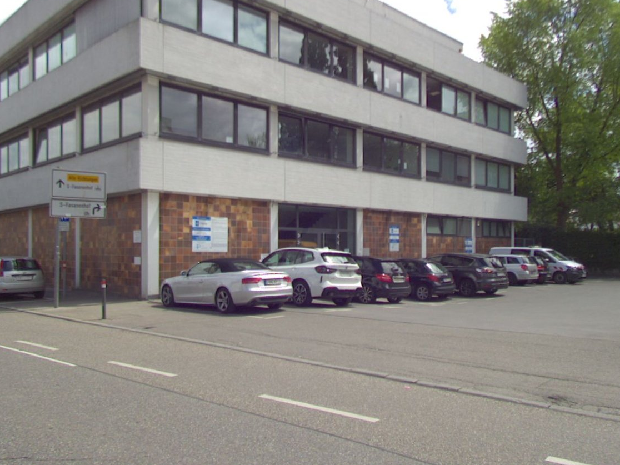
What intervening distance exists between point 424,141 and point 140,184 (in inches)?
655

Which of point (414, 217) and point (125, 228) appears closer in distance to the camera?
point (125, 228)

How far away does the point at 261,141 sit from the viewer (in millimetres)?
21526

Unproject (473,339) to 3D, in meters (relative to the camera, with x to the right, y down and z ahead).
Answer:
(2.82, 1.79, 9.58)

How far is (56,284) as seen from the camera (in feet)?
74.7

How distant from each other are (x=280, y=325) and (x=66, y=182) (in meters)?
8.03

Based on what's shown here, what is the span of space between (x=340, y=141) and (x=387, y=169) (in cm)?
376

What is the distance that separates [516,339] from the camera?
955 centimetres

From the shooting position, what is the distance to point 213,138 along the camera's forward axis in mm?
24175

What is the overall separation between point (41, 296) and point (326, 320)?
37.2 ft

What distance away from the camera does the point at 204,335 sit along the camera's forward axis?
1045 centimetres

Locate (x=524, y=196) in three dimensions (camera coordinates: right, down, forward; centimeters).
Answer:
(1533, -247, 3996)

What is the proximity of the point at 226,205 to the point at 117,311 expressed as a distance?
6.22m

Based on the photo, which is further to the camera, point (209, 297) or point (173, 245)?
point (173, 245)

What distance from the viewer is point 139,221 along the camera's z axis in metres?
18.0

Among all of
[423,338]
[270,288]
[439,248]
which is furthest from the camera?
[439,248]

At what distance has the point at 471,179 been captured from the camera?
32.8 m

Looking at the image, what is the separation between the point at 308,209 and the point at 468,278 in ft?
24.5

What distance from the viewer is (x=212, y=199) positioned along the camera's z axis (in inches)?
767

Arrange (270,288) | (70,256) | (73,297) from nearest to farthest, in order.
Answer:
1. (270,288)
2. (73,297)
3. (70,256)

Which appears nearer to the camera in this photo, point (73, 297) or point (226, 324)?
point (226, 324)

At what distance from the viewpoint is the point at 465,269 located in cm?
2166

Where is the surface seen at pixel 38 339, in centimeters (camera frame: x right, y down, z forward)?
(-500, 191, 1007)
